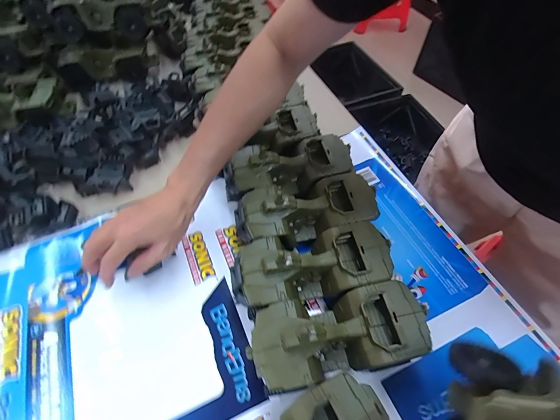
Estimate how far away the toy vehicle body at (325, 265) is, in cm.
36.4
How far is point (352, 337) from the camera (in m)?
0.28
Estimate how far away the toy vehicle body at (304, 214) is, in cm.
41.1
